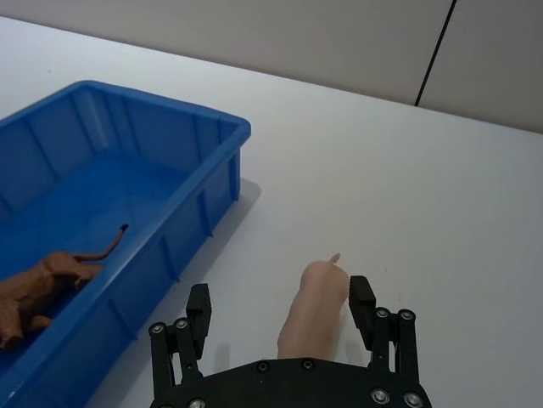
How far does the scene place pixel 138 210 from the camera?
0.288 meters

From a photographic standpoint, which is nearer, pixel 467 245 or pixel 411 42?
pixel 467 245

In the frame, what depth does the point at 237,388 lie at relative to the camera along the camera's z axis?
0.104 meters

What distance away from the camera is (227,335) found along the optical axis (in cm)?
21.7

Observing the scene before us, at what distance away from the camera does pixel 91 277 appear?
227 millimetres

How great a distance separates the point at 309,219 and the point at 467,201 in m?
0.158

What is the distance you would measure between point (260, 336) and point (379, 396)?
12.8cm

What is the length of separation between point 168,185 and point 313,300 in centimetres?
18.5

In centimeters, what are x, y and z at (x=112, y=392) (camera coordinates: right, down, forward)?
(-9.0, 10.8, 19.0)

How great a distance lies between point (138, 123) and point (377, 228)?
0.774 feet

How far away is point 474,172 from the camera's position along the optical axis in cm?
34.9

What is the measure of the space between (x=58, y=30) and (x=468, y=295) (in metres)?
0.741

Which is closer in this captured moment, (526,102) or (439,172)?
(439,172)

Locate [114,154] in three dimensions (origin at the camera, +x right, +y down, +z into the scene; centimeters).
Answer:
(-15.9, -5.1, 34.1)

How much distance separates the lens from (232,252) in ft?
0.870

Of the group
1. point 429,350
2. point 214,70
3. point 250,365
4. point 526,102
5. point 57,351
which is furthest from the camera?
point 214,70

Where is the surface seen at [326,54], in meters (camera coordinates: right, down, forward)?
(0.078, -0.206, 0.459)

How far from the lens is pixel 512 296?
0.802 ft

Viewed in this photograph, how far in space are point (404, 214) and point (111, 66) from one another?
18.34 inches

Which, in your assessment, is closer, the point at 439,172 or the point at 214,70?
the point at 439,172

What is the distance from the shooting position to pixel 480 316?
232 millimetres

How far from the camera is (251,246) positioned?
269mm

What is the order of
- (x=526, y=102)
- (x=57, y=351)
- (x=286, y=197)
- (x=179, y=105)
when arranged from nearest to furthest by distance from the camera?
(x=57, y=351), (x=179, y=105), (x=286, y=197), (x=526, y=102)
